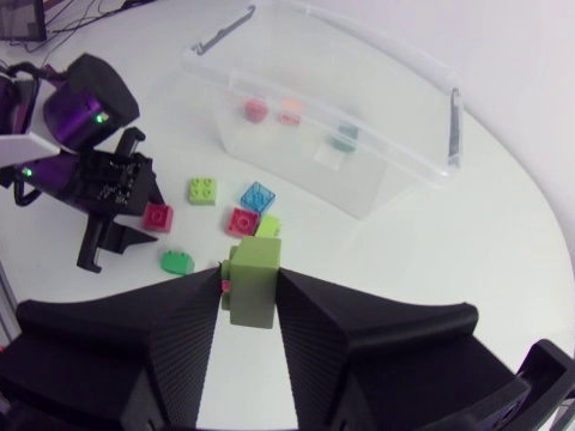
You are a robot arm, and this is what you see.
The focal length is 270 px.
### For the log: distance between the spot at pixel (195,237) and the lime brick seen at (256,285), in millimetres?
~254 mm

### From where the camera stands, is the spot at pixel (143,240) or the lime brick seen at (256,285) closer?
the lime brick seen at (256,285)

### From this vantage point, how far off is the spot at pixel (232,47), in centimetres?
~28.0 cm

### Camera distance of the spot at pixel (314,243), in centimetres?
~34.5 cm

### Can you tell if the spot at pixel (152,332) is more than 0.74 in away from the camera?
yep

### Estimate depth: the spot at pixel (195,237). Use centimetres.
~32.9 cm

